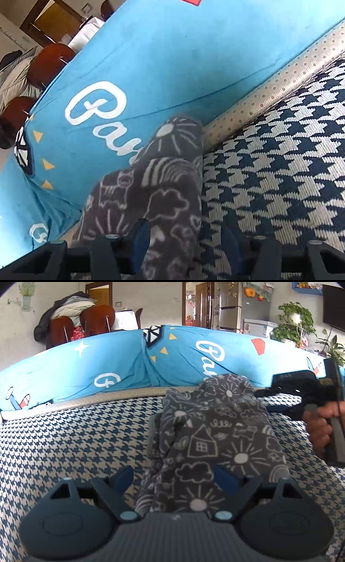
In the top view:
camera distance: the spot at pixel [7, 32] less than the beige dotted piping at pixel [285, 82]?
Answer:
no
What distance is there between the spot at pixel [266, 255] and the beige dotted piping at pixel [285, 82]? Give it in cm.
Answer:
That's roughly 18.5 cm.
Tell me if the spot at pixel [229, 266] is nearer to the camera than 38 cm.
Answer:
yes
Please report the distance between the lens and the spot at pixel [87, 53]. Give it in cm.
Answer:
Depth: 28.0 cm.
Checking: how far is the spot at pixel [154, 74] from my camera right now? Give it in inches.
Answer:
10.5 in, roughly.
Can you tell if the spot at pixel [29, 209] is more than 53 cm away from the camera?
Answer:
no
